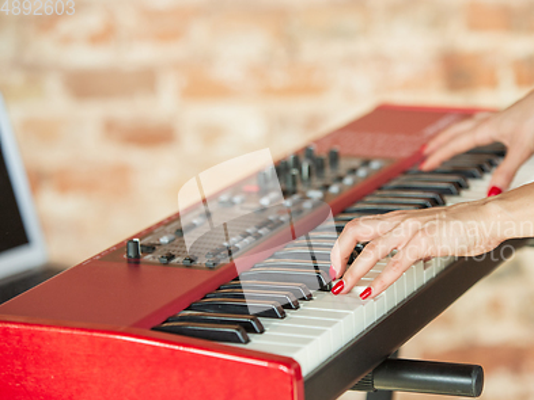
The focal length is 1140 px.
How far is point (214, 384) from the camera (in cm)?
91.5
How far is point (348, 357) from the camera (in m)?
0.984
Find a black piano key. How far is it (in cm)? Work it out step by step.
Position in the image: (219, 319)
Edges: (167, 319), (262, 326)
Size in pixels = sqrt((262 - 167)^2 + (326 - 319)^2) = 95 px
Actual size: about 8.1 cm
Distance from the camera = focal length * actual size / size in pixels = 1140 * 8.1 / 95 = 97.2 cm
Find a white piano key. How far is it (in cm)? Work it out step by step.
Position in the image: (283, 351)
Edges: (228, 343), (313, 366)
Size in pixels = sqrt((313 - 228)^2 + (366 - 343)^2) = 88 px
Actual size: about 7.1 cm
Distance from the camera = focal length * actual size / size in pixels = 1140 * 7.1 / 88 = 92.0 cm
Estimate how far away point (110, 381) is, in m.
0.944
